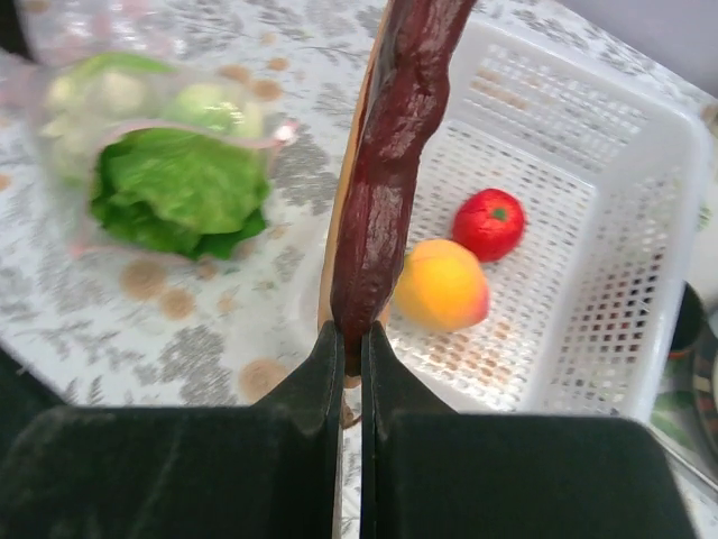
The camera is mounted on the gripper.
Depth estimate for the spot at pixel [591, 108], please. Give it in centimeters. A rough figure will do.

The spot at pixel [591, 108] sits about 42 centimeters away.

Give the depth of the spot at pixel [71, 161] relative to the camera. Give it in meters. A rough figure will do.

0.36 meters.

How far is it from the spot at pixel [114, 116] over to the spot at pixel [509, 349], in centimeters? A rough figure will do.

Best guess: 40 centimeters.

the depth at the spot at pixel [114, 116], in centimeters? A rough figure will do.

About 35 centimeters.

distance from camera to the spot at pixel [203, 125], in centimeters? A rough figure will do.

I'd estimate 35 centimeters.

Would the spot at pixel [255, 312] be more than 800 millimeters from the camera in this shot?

no

